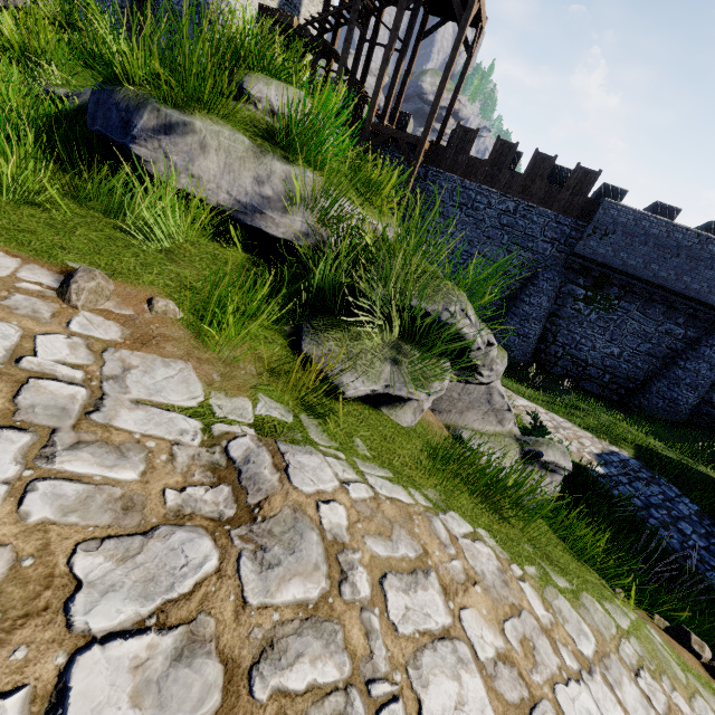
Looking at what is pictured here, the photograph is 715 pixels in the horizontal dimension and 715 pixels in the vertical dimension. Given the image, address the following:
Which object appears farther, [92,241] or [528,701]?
[92,241]

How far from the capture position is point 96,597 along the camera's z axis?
3.78 feet

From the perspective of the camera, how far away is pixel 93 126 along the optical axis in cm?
366

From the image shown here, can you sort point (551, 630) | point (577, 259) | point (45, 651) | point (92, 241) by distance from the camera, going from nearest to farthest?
1. point (45, 651)
2. point (551, 630)
3. point (92, 241)
4. point (577, 259)

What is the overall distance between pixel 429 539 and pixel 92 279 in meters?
2.50

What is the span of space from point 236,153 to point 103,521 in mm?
3363

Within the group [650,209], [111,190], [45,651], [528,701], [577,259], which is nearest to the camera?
[45,651]

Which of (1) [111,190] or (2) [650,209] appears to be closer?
(1) [111,190]

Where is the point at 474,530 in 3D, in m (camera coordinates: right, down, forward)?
(0.81, 1.20, 2.48)

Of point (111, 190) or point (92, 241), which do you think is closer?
point (92, 241)

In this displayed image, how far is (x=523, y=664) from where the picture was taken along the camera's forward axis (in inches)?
69.4

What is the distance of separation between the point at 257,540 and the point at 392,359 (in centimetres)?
205

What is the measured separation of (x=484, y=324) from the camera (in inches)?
145

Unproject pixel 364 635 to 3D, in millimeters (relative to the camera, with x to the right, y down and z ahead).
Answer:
(28, 1077, 1387)

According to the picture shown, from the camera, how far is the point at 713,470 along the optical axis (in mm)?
12320

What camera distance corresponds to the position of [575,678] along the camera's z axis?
1924 millimetres

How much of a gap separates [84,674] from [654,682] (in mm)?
3308

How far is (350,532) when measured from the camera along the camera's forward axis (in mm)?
1694

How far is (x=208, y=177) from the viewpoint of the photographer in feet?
11.1

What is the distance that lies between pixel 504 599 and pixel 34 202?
4.21 m

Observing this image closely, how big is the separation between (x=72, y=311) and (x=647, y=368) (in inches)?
950

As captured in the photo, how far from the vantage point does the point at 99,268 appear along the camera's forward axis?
2.47 meters

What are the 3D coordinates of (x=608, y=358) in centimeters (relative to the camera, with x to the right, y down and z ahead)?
(1370, 3, 1953)
